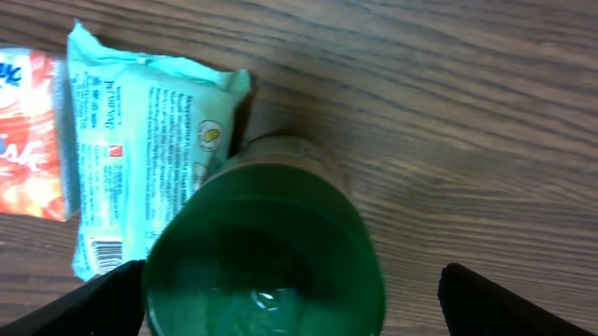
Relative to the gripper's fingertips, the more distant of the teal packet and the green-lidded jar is the teal packet.
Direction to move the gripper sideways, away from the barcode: right.
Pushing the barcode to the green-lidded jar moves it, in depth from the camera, closer
